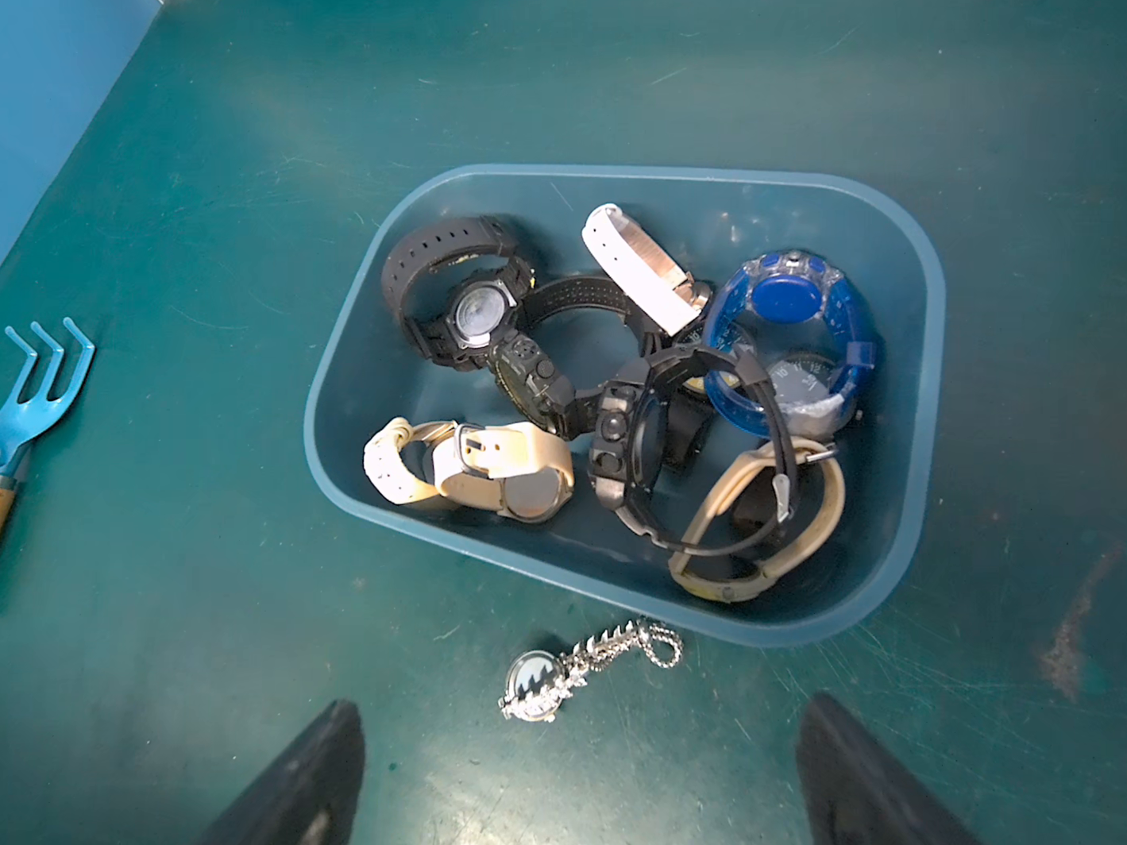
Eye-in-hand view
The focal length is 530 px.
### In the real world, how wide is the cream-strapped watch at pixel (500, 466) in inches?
1.4

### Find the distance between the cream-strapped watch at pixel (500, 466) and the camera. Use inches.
8.5

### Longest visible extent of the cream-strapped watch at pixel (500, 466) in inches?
3.5

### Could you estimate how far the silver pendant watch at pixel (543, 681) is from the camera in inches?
9.1

